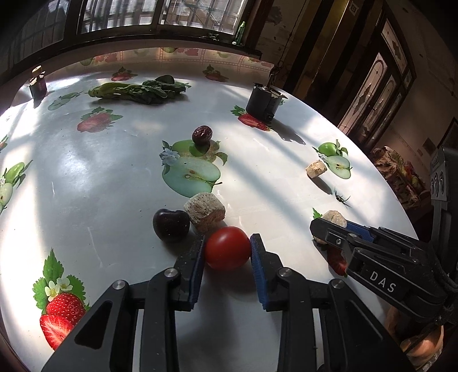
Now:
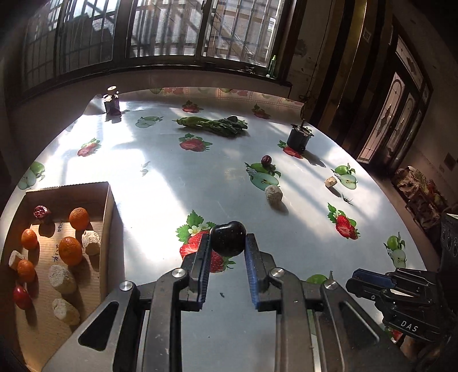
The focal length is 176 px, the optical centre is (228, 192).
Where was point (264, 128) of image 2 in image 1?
[215, 91]
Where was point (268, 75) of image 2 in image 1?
[234, 42]
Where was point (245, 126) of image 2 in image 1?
[183, 88]
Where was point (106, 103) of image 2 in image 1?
[31, 87]
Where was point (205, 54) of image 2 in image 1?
[163, 22]
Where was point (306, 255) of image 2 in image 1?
[265, 338]
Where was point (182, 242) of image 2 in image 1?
[40, 311]
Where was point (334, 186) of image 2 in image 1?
[321, 176]
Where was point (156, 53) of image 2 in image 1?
[109, 25]
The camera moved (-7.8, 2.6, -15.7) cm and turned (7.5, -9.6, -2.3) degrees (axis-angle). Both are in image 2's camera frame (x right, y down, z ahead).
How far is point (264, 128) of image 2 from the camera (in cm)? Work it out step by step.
In image 1: (215, 91)
Lens distortion: too large to triangulate
Depth ~ 54.4 cm
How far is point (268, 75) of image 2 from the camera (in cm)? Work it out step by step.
In image 1: (234, 42)
Lens distortion: too large to triangulate
Depth ~ 116.2 cm
